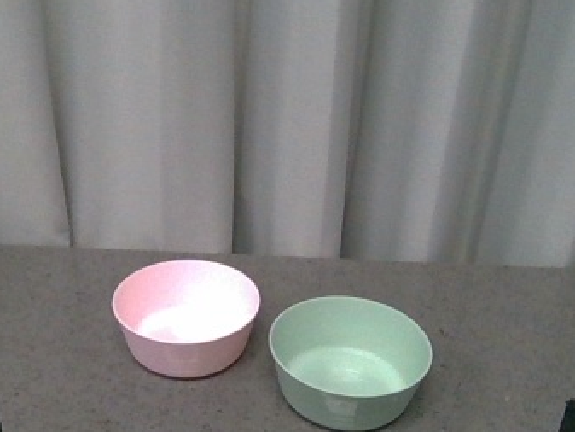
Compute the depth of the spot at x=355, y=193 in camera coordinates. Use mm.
718
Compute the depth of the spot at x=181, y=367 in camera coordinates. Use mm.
510
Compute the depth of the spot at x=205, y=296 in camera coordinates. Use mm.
599
